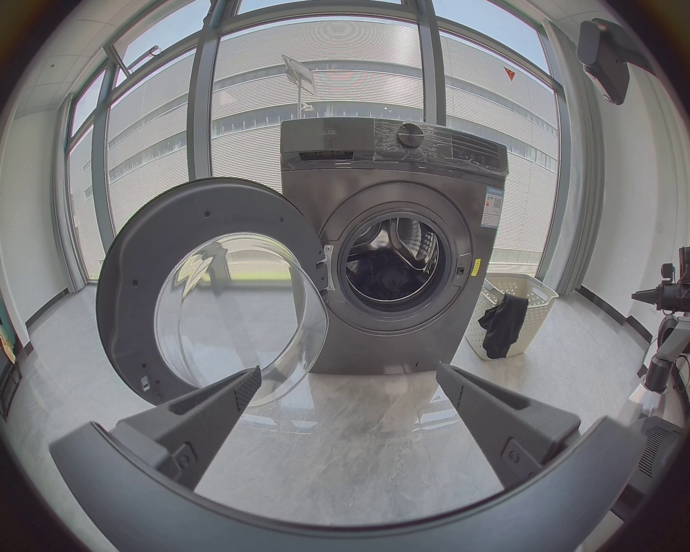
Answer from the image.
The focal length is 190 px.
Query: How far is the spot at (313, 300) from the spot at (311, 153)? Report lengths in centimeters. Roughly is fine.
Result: About 32 centimeters, straight-line.
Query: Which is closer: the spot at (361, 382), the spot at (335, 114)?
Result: Closer: the spot at (361, 382)
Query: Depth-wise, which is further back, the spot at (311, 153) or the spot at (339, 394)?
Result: The spot at (339, 394) is more distant.
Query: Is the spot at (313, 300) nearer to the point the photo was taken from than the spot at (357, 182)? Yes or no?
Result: yes
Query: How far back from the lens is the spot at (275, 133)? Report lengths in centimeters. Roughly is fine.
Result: Close to 95 centimeters.
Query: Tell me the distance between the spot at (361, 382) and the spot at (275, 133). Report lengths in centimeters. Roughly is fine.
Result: Roughly 143 centimeters.
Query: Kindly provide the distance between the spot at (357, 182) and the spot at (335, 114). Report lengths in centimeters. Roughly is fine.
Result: About 91 centimeters.
